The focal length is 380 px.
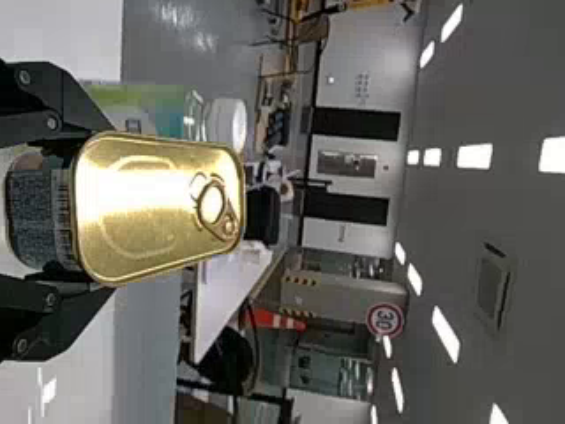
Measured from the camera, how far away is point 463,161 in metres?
5.051

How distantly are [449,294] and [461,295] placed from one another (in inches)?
14.74

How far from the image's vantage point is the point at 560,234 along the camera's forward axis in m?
3.017

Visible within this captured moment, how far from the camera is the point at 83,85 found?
28.1cm

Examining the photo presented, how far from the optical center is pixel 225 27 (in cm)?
319.2

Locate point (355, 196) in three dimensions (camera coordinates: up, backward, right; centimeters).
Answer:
(32.9, -835.4, 158.9)

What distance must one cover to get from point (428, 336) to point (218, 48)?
191.86 inches

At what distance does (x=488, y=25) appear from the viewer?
15.671ft

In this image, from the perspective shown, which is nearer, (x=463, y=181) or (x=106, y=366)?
(x=106, y=366)

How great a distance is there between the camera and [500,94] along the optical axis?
4255 mm

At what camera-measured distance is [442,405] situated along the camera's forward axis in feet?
15.929

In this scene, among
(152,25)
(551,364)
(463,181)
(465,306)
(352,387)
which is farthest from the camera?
(352,387)

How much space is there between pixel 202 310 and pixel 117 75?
0.853 m

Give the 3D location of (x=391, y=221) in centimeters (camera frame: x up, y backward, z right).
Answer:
(-21.0, -834.0, 235.2)

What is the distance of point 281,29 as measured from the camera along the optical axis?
4955 mm

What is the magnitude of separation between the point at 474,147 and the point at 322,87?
4017 millimetres

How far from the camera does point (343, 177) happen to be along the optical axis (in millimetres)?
8275

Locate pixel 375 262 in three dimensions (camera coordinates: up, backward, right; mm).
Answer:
(-1113, -8493, 2044)

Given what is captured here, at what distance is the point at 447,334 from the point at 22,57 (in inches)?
214.74

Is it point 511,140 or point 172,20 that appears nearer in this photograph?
point 172,20

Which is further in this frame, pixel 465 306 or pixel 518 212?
pixel 465 306

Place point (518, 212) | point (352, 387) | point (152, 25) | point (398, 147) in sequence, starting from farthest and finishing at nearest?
point (352, 387) > point (398, 147) > point (518, 212) > point (152, 25)

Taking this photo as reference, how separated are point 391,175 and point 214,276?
24.390 feet
